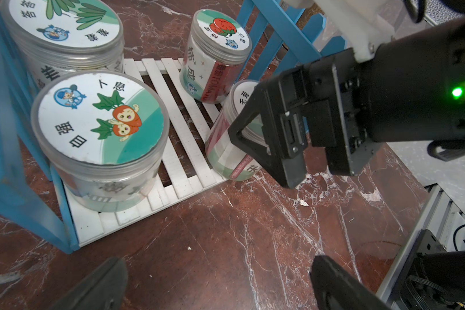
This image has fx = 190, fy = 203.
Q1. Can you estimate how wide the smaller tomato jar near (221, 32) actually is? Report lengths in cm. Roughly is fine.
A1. 8

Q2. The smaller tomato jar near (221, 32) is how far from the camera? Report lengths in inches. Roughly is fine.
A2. 10

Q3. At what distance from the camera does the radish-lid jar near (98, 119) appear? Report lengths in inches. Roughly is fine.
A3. 5

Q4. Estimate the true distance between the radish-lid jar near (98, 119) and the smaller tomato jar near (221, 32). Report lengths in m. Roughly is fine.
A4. 0.19

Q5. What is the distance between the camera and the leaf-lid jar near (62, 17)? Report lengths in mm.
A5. 161

